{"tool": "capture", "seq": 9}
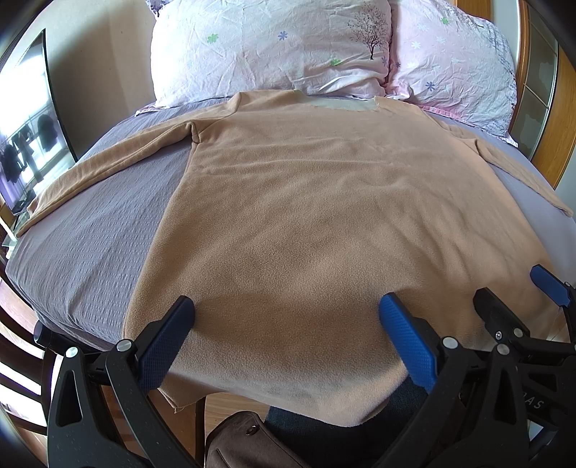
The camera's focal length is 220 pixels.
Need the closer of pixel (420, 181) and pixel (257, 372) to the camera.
pixel (257, 372)

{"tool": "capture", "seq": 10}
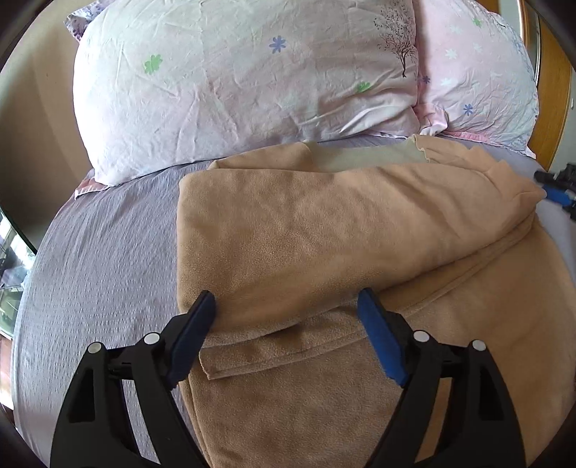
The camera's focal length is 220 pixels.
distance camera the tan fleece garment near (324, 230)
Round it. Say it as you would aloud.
fourteen centimetres

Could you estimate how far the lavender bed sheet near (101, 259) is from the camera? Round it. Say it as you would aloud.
sixteen centimetres

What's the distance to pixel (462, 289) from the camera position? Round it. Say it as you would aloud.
eleven centimetres

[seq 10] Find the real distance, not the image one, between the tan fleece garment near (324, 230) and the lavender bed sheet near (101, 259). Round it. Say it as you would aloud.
twenty centimetres

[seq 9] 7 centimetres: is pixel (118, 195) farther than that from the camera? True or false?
true

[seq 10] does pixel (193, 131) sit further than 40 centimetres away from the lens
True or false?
false

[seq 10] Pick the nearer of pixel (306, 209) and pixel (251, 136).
pixel (306, 209)

